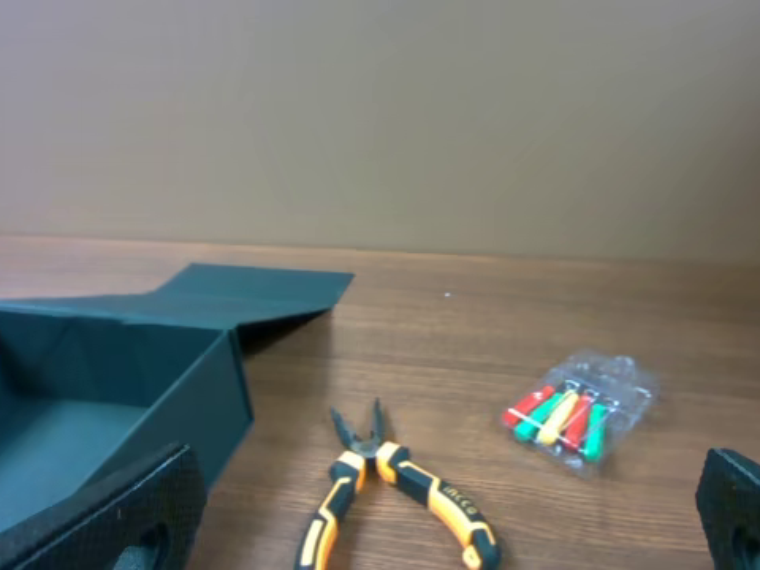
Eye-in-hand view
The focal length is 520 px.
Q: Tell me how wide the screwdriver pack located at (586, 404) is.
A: The physical width of the screwdriver pack located at (586, 404) comes out to 0.070 m.
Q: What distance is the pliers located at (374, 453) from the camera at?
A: The range from the camera to the pliers located at (374, 453) is 0.324 m.
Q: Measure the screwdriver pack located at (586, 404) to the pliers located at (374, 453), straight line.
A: As the crow flies, the screwdriver pack located at (586, 404) to the pliers located at (374, 453) is 0.152 m.
